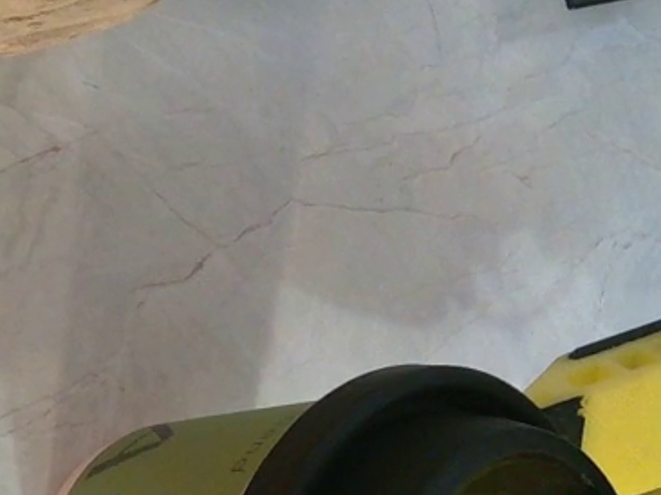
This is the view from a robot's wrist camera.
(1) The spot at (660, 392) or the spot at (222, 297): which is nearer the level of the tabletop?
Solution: The spot at (222, 297).
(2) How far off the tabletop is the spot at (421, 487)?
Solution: ~12.1 centimetres.
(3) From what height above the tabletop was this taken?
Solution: ~18.6 centimetres.
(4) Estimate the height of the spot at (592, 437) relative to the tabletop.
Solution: ~9.9 centimetres.
